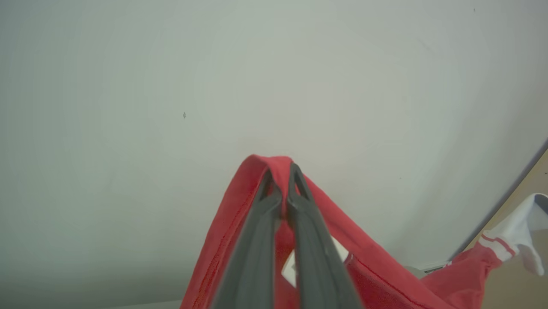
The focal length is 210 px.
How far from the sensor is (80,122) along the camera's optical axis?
26.6 centimetres

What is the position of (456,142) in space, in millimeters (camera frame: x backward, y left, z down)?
(-636, -581, -62)

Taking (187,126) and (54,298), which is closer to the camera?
(187,126)

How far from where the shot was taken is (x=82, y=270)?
35.5 cm

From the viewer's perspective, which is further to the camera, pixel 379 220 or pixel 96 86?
pixel 379 220

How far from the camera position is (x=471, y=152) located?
70.7 cm

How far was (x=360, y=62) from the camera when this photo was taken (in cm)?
38.5

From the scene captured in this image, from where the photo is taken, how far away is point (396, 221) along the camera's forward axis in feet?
2.33

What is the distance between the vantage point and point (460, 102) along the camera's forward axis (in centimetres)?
55.3

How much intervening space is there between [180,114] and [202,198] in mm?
161

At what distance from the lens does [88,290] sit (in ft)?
1.24

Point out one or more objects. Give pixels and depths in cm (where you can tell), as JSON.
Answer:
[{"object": "pale wall", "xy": [274, 77], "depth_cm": 33.7}, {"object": "garment", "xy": [377, 275]}]

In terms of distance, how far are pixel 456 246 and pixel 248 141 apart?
54.05 inches

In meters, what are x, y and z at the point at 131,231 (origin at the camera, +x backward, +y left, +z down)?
(-0.359, 0.255, 0.123)

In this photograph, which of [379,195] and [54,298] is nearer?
[54,298]

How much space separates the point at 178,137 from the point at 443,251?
1349 mm

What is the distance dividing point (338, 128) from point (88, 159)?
0.43 m

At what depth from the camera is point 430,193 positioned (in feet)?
2.36
